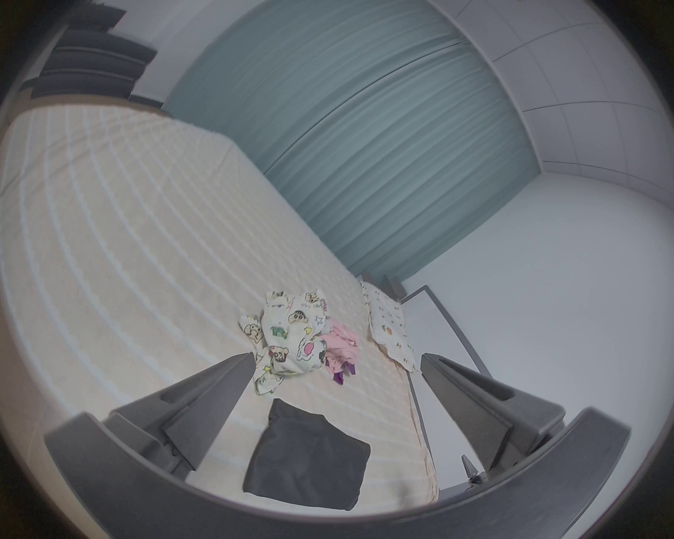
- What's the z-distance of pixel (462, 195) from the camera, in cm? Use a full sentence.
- The depth of pixel (462, 195) is 145.8 centimeters.
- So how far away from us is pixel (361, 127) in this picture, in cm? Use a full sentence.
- The camera is separated from pixel (361, 127) by 126.0 centimeters.
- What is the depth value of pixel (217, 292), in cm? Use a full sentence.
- The camera is separated from pixel (217, 292) by 38.9 centimeters.
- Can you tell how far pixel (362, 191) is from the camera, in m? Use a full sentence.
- Looking through the camera, pixel (362, 191) is about 1.498 meters away.
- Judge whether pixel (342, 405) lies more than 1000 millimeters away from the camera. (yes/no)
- no
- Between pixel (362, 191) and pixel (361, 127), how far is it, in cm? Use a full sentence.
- The distance of pixel (361, 127) from pixel (362, 191) is about 54.8 centimeters.
